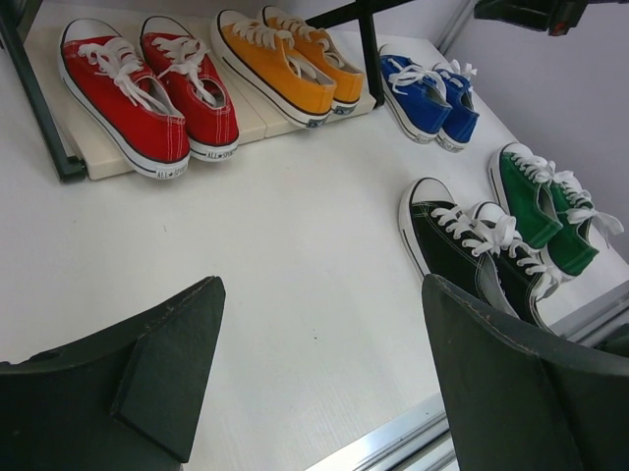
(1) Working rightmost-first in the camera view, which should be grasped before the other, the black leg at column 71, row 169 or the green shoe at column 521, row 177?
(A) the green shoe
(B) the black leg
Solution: (A)
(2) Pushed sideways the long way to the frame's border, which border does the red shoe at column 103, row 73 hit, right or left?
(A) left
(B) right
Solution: (B)
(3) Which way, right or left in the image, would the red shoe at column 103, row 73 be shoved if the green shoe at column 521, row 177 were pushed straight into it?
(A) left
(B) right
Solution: (A)
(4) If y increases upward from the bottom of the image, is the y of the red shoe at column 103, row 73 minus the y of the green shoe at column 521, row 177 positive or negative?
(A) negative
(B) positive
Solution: (B)
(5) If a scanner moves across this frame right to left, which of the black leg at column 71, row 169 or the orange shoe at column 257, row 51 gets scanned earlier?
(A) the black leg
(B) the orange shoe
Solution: (B)
